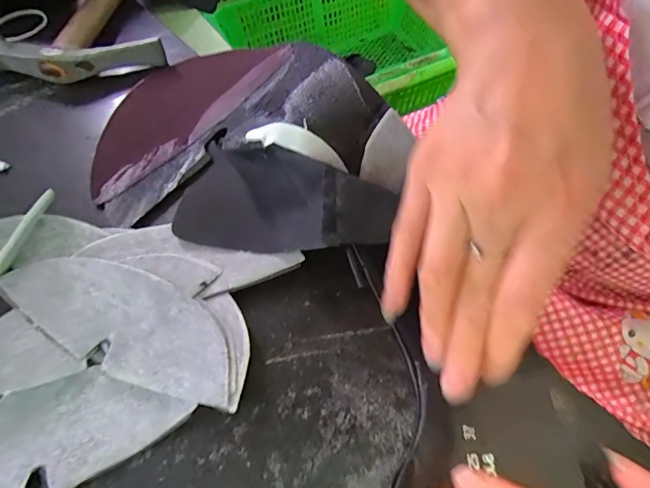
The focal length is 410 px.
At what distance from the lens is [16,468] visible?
0.187 metres

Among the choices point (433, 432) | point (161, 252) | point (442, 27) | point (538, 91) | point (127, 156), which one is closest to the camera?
point (538, 91)

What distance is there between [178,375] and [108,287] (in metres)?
0.067

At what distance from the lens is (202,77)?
322 mm

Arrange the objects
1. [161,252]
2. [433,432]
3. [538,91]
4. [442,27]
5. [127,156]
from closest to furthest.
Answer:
[538,91]
[433,432]
[442,27]
[161,252]
[127,156]

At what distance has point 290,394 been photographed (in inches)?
8.06

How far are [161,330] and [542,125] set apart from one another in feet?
0.657

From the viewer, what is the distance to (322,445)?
7.60 inches

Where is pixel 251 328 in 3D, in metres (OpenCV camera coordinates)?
(-0.039, 0.045, 0.222)

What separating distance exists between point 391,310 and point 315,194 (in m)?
0.072

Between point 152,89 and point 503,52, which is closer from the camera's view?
point 503,52

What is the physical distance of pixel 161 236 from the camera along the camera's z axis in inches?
9.74

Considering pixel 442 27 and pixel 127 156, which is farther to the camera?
pixel 127 156

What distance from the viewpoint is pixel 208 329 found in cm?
21.1

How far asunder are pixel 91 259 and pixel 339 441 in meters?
0.169

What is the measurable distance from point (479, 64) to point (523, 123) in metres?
0.040

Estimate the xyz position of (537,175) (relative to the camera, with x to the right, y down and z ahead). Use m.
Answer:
(0.082, -0.026, 0.157)

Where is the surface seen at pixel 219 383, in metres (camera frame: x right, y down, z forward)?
(-0.050, 0.066, 0.195)

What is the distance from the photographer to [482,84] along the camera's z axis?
0.581ft

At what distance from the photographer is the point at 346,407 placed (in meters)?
0.201

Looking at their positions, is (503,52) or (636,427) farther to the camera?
(636,427)

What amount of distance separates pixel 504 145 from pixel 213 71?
0.245m

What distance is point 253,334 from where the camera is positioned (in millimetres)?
220
